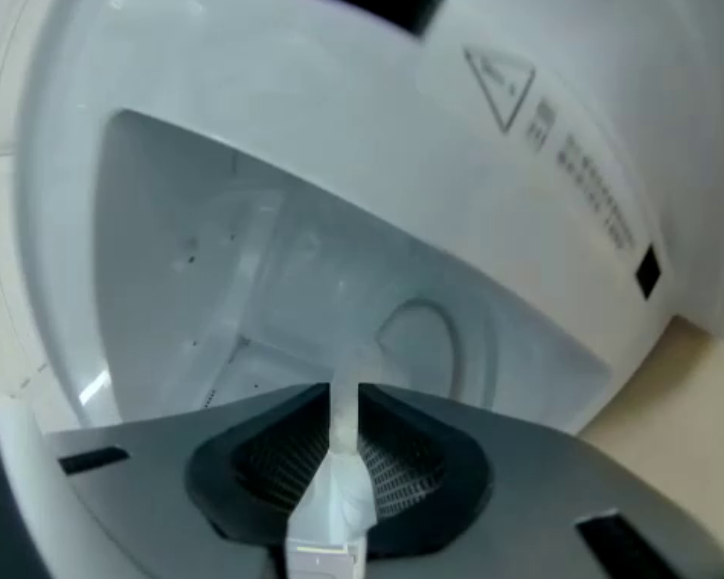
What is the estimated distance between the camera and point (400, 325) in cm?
25.7

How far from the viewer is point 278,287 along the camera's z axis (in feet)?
1.05

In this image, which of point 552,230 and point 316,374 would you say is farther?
point 316,374

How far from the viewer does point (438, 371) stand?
18.0cm

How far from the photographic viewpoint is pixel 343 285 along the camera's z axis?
32.7 centimetres

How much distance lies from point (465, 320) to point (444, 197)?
0.15m

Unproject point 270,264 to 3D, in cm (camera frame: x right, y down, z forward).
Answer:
(-12.7, -3.4, 30.2)

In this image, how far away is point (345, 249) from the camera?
0.998ft

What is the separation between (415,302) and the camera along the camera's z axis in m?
0.25

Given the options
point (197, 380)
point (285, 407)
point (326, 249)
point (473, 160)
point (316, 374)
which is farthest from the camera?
point (316, 374)

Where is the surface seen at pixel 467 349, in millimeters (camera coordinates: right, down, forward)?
(77, 44, 161)

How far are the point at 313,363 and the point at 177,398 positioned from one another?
222 millimetres

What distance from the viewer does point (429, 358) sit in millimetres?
196

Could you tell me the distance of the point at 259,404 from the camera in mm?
79

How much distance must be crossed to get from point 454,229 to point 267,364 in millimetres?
367

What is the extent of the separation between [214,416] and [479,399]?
14.4cm

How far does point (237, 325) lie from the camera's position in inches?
12.55

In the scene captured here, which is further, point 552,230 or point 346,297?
point 346,297

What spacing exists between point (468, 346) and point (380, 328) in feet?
0.47

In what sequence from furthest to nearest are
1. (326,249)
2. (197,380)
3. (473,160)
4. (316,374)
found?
(316,374)
(326,249)
(197,380)
(473,160)

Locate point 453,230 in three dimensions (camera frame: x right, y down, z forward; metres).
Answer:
(0.018, -0.011, 0.043)

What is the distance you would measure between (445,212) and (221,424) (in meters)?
0.09

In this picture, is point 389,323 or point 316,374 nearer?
point 389,323
